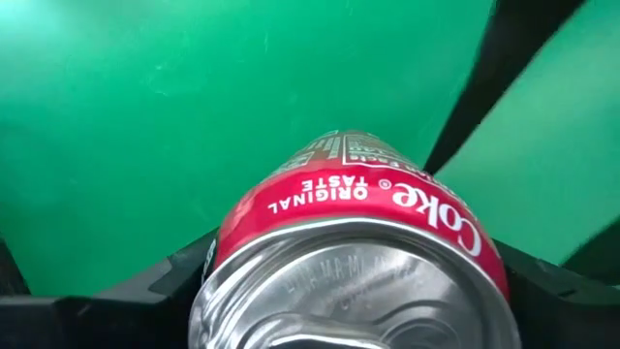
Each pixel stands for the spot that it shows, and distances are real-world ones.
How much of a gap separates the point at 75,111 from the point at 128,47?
0.06 meters

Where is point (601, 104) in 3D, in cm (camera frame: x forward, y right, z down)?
(25.1, 23.3, -5.9)

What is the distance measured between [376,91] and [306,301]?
0.20 metres

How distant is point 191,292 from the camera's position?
0.07m

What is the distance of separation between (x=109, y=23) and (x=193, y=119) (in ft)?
0.30

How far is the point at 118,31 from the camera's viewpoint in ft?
0.72

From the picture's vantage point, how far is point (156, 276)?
65 mm

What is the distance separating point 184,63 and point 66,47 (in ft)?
0.27

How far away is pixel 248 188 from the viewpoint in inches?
8.46

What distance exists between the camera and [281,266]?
5.9 cm

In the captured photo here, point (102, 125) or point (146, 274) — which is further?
point (102, 125)

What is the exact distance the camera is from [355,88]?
0.23 metres

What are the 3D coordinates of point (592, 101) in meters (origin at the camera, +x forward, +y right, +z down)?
(0.251, 0.226, -0.061)

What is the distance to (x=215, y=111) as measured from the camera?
0.721ft

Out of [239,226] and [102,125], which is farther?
[102,125]

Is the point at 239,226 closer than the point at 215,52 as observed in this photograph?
Yes

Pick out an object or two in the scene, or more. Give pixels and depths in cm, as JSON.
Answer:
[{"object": "Coke can", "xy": [354, 253], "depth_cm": 5.8}]

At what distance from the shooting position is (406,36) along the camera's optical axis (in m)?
0.24
